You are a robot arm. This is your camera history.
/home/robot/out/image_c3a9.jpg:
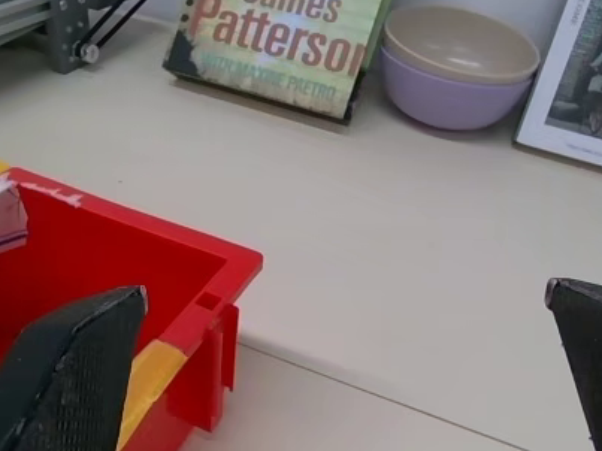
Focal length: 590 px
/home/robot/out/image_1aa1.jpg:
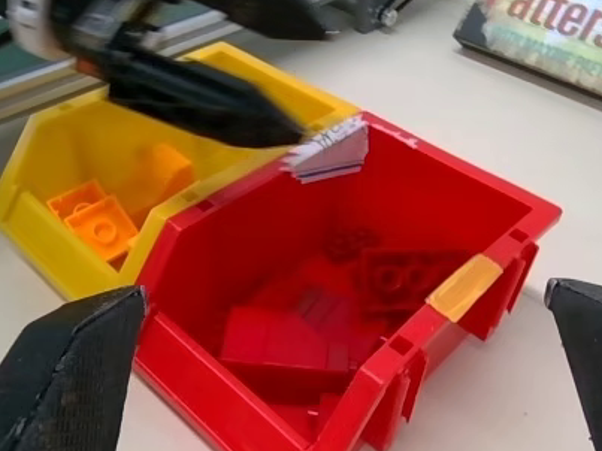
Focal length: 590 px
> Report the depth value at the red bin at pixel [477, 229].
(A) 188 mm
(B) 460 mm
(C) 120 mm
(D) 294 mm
D
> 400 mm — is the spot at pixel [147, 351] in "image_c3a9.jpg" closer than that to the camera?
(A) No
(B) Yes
B
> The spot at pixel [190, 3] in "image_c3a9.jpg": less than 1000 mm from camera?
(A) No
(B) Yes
B
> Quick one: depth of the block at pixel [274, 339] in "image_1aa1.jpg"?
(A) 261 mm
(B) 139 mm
A
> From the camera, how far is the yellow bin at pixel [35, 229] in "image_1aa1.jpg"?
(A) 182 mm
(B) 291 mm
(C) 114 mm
B
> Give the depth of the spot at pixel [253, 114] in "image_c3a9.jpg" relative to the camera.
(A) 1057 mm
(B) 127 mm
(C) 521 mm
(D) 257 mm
C
